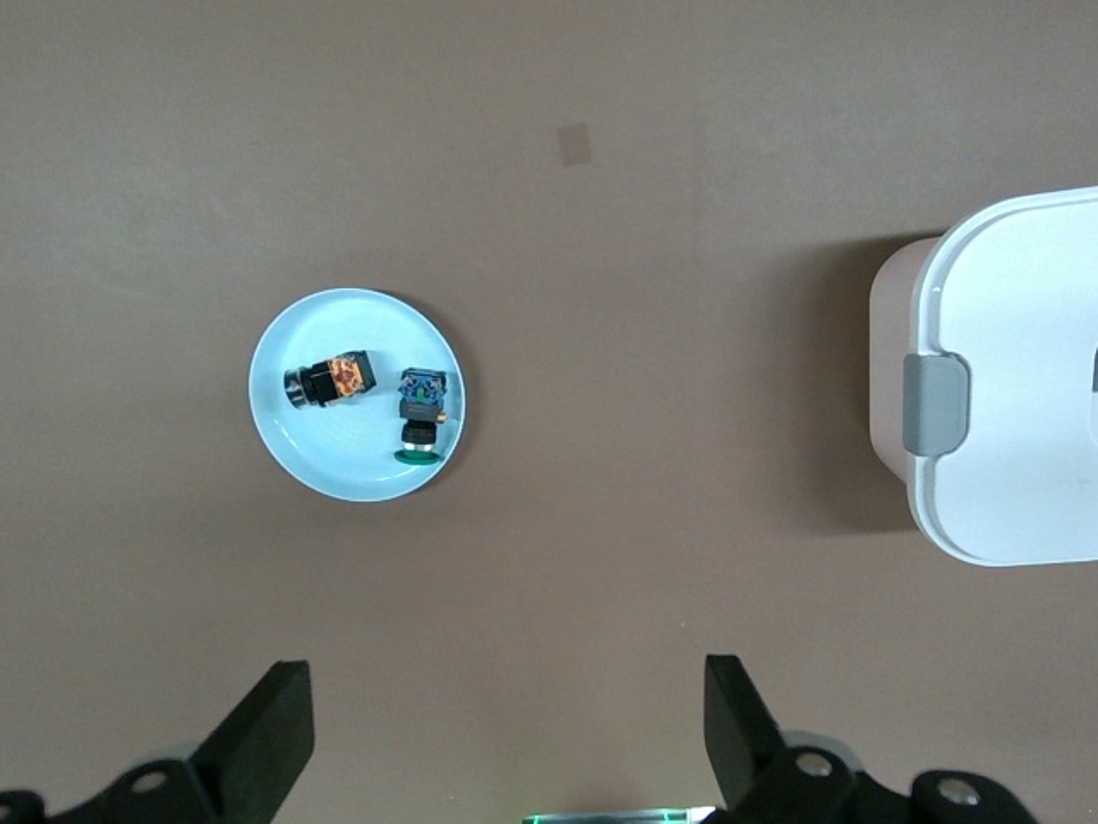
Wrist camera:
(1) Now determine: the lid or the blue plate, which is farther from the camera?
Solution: The blue plate
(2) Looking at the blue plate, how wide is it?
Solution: 18.3 cm
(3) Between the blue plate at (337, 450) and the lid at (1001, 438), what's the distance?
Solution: 50.2 cm
